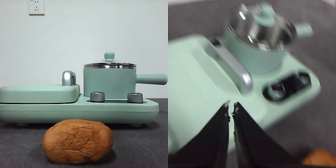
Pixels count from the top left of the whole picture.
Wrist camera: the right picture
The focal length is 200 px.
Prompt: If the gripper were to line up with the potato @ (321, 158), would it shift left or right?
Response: That's right.

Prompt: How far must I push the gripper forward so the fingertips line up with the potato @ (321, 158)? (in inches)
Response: About 6.4 in along the axis.

